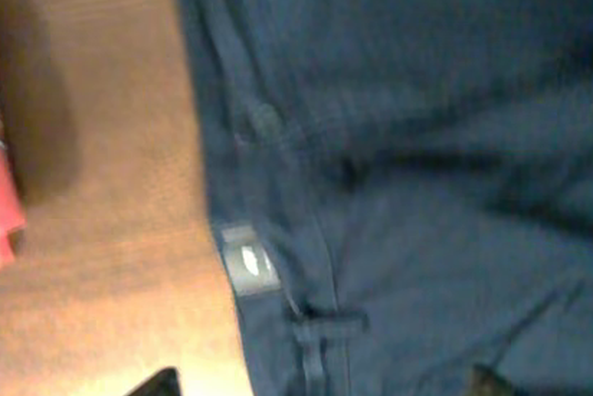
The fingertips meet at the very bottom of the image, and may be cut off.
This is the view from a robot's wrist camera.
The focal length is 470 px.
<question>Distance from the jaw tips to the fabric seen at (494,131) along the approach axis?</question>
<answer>About 17.0 centimetres along the axis.</answer>
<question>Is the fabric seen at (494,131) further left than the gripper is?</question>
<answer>no</answer>
